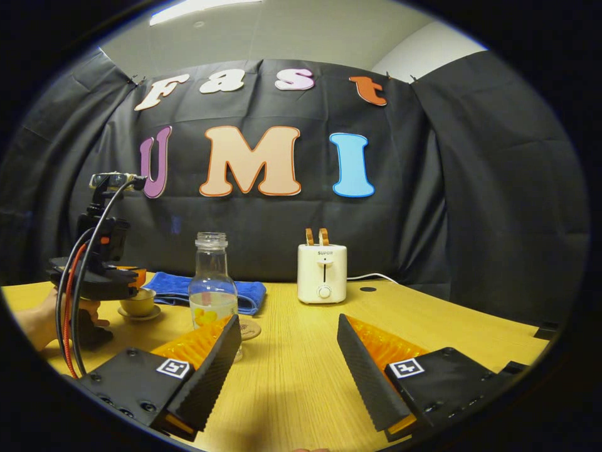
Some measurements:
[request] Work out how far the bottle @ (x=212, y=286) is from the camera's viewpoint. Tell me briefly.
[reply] Seen from the camera, the bottle @ (x=212, y=286) lies at a depth of 20.4 cm.
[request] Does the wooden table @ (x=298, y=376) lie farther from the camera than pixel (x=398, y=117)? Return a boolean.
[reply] false
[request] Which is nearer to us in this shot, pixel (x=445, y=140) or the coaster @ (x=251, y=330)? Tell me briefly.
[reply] Comparing pixel (x=445, y=140) with the coaster @ (x=251, y=330), the nearer to the camera is the coaster @ (x=251, y=330).
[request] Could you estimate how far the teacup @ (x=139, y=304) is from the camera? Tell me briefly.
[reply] From the viewpoint of this photo, the teacup @ (x=139, y=304) is 23.6 cm away.
